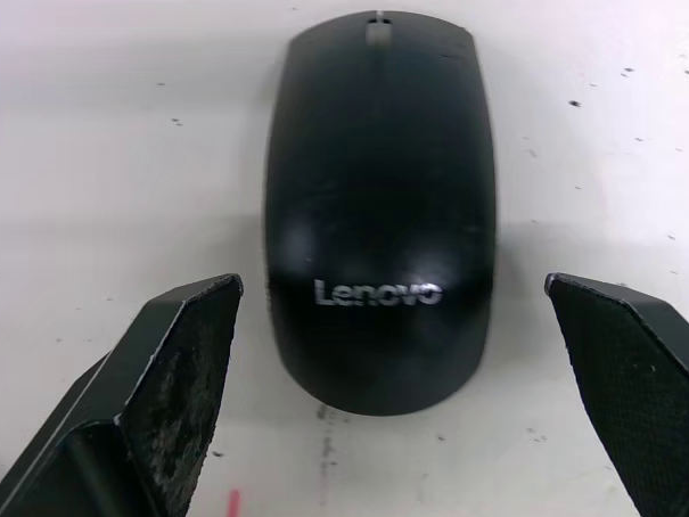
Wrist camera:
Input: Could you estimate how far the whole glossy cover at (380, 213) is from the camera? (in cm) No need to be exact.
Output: 10
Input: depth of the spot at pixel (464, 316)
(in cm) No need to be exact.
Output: 9
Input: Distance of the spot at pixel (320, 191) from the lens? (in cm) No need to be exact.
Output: 10
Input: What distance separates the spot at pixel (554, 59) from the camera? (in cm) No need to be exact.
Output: 13
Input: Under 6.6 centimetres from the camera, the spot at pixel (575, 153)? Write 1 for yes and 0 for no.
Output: 0
